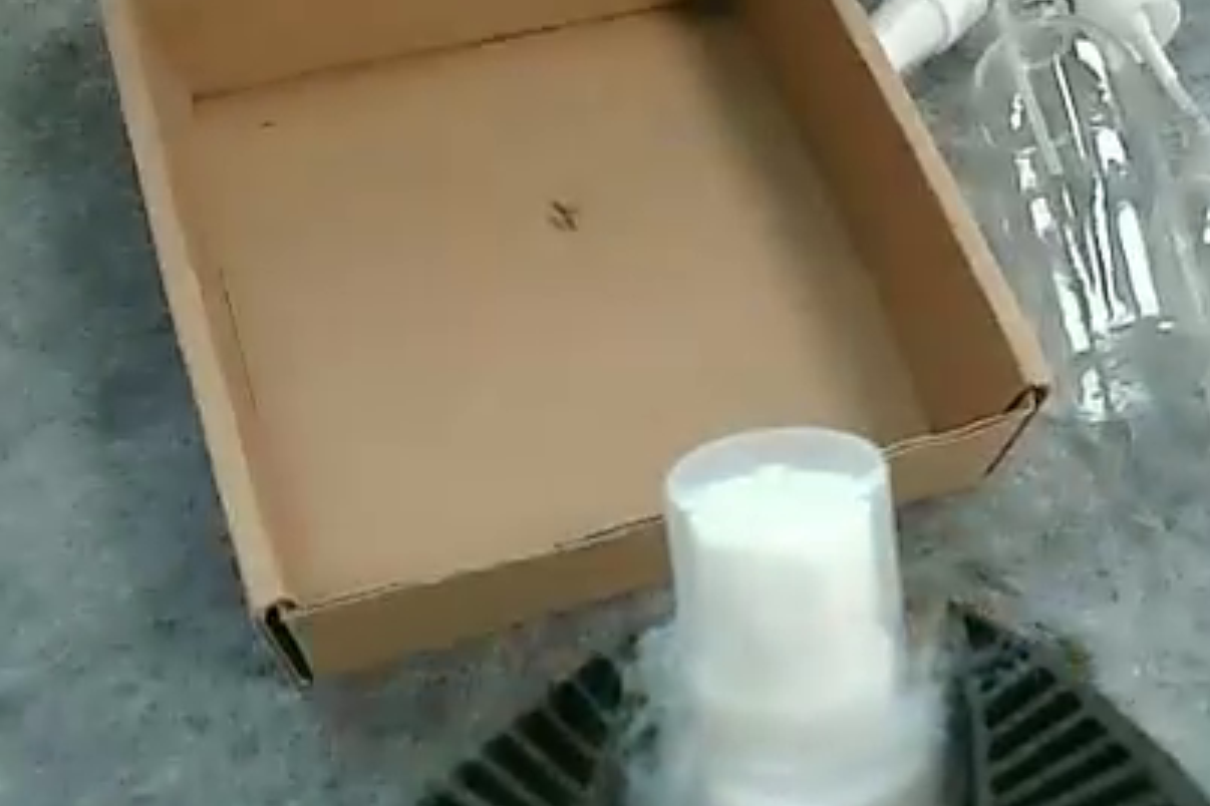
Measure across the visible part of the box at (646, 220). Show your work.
Actual span ~ 15.5 cm
Endpoints: (176, 326), (940, 154)
Apparent span = sqrt((940 - 176)**2 + (326 - 154)**2) = 783 px
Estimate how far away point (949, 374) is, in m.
0.29
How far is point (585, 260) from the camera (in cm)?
30.8
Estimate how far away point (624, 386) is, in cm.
29.5
